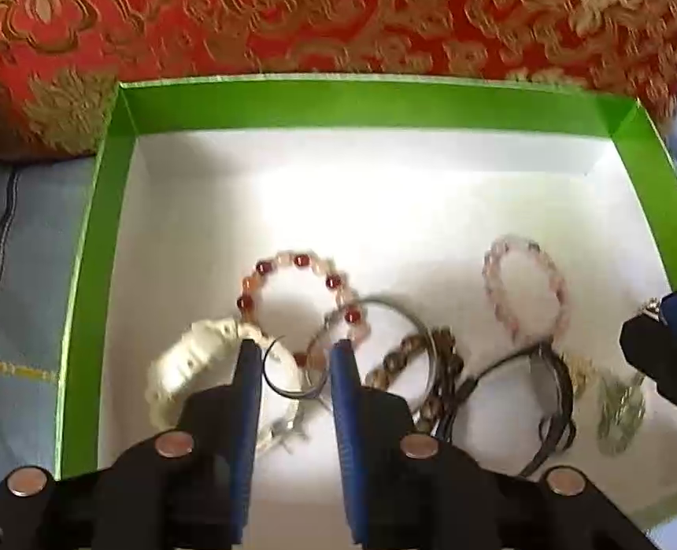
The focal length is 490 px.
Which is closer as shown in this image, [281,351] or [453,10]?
[453,10]

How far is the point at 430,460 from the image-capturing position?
84 millimetres

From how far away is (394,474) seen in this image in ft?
0.28

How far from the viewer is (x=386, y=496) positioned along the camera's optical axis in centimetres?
7.9

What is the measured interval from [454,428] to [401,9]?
0.18m

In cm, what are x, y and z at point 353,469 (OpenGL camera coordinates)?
(0.3, -3.7, -8.6)

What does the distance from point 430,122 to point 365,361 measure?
12.1 cm

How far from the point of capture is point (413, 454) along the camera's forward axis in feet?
0.28

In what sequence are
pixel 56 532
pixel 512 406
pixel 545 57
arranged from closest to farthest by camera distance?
pixel 56 532 < pixel 545 57 < pixel 512 406

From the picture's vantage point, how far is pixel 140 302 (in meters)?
0.22

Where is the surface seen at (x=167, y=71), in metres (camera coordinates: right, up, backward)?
(-0.073, 0.087, -0.186)

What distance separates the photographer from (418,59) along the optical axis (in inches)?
7.59

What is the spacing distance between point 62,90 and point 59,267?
9.1 centimetres

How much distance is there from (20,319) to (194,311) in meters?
0.09

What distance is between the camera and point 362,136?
0.23m

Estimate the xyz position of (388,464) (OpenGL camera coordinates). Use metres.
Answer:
(0.010, -0.036, -0.086)

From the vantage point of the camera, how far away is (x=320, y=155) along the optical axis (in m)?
0.24

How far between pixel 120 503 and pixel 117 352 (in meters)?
0.13

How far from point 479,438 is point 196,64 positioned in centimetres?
21.0

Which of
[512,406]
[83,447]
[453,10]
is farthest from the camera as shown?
[512,406]

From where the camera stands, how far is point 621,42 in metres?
0.18

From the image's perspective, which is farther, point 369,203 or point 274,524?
point 369,203
